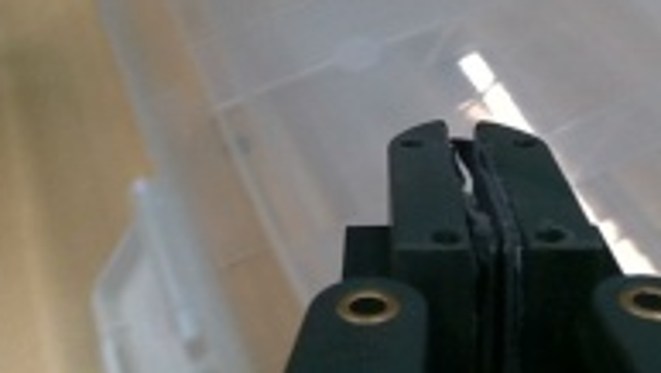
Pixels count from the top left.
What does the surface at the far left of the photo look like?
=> It is a light brown or tan surface that looks like wood.
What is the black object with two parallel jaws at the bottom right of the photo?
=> A robot gripper
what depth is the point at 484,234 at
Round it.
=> 9 centimetres
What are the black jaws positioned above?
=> The black jaws are above a clear plastic container.
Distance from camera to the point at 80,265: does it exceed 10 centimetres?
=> yes
